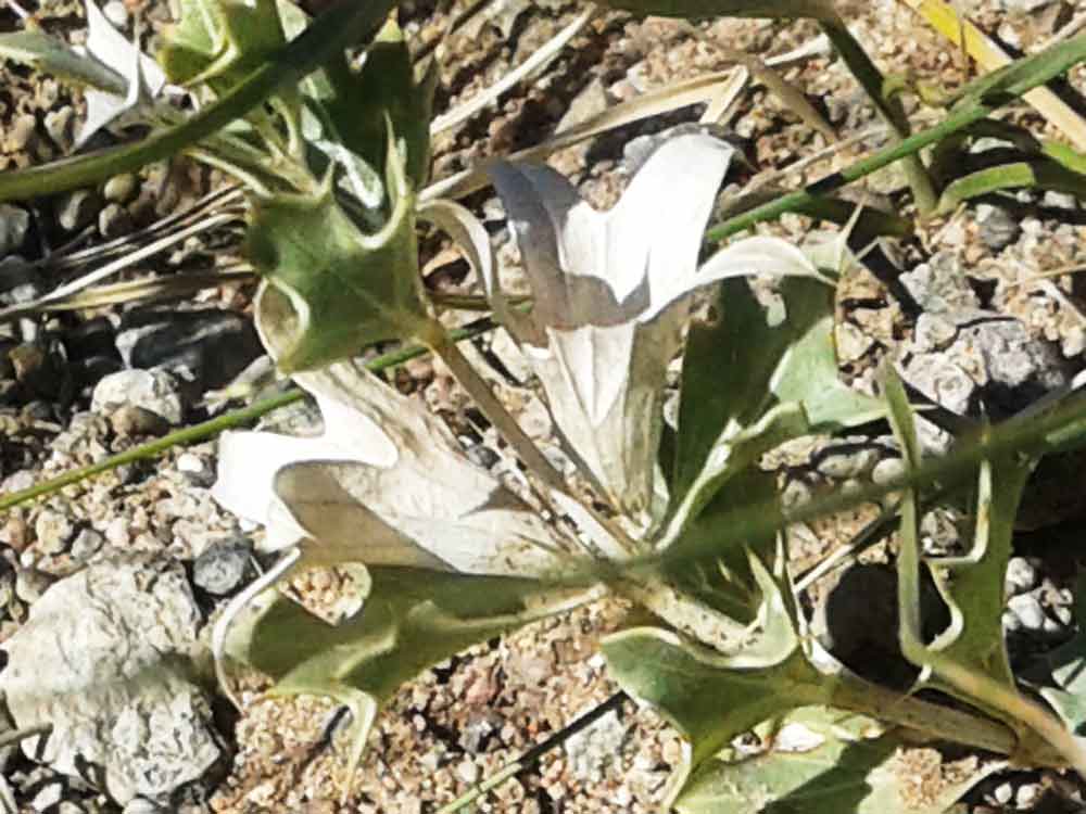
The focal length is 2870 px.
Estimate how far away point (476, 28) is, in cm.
39.5
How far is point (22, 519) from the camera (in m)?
0.367
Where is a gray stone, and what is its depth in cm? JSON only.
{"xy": [189, 344], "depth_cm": 38.0}
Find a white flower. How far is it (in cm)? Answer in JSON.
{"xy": [620, 297], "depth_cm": 29.1}
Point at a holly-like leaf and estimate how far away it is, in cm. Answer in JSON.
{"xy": [387, 636], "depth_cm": 28.7}
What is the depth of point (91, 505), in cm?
36.8
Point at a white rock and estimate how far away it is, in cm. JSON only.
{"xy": [139, 393], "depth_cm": 37.3}
